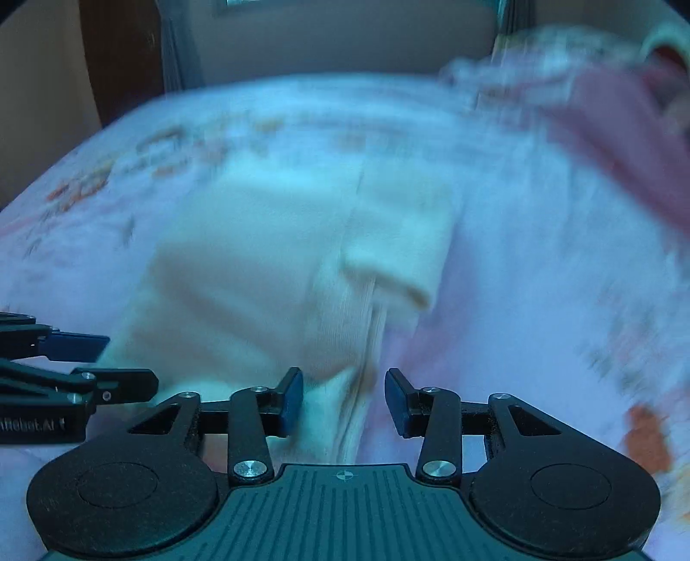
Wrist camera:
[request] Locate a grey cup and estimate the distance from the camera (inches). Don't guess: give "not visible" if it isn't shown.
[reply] not visible
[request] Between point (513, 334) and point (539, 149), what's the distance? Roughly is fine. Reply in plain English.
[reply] About 16 in, straight-line.
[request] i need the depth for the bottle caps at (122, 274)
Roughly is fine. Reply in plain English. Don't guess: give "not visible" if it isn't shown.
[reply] not visible
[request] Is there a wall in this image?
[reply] Yes.
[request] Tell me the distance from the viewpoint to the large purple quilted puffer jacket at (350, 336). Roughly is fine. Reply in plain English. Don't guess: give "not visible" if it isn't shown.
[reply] not visible
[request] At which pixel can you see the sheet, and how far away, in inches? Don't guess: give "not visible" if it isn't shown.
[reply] (539, 280), 9 in
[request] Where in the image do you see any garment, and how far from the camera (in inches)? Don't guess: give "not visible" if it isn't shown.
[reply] (258, 267), 8 in
